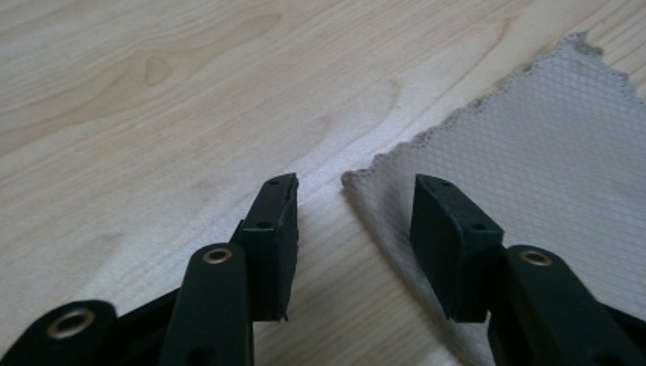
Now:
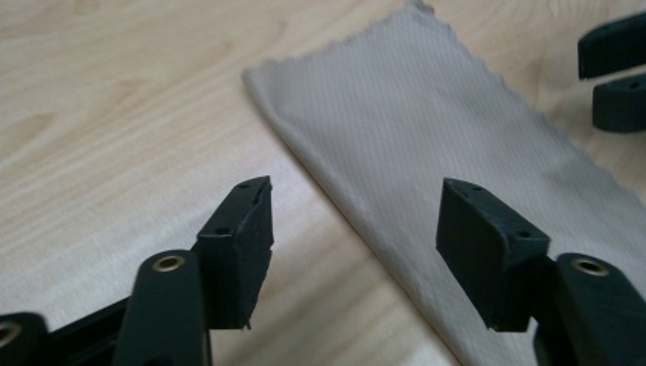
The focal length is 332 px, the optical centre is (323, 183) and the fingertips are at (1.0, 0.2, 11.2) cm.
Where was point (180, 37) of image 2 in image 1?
[266, 112]
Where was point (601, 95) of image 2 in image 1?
out of view
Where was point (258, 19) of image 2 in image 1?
[362, 79]
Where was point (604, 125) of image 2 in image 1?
out of view
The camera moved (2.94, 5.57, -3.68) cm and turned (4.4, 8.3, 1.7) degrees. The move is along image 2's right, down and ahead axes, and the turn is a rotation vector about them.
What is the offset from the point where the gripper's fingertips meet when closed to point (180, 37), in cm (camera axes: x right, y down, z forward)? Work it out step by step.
Match in image 1: (266, 112)
Lens distortion: small
Corrected for the turn = (266, 112) rotated by (-4.4, -8.3, -1.7) degrees = (214, 139)
Disparity in y = 139 - 37 = 102 px
Pixels from centre = 139 - 183 = -44 px
Depth = (focal length × move down - pixels from centre × move ahead) / disparity = (332 × 5.57 - (-44) × (-3.68)) / 102 = (1849.24 - 161.92) / 102 = 1687.32 / 102 = 16.5 cm
Right of the camera = (x - centre x) × depth / focal length = (180 - 323) × 16.5 / 332 = -7.1 cm
Down from the camera = (y - centre y) × depth / focal length = (37 - 183) × 16.5 / 332 = -7.3 cm
Offset = (right, down, depth) - fingertips = (-7.1, -7.3, 16.5) - (1.0, 0.2, 11.2) = (-8.1, -7.5, 5.3) cm
Between the fingers? no
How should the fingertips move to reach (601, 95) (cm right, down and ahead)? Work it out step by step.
Match in image 1: out of view, so can't triangulate
Depth ≈ 13.6 cm
Right of the camera = (x - centre x) × depth / focal length = (601 - 323) × 13.6 / 332 = 11.4 cm
Down from the camera = (y - centre y) × depth / focal length = (95 - 183) × 13.6 / 332 = -3.6 cm
Offset = (right, down, depth) - fingertips = (11.4, -3.6, 13.6) - (1.0, 0.2, 11.2) = (10.4, -3.8, 2.4) cm
Between the fingers? no
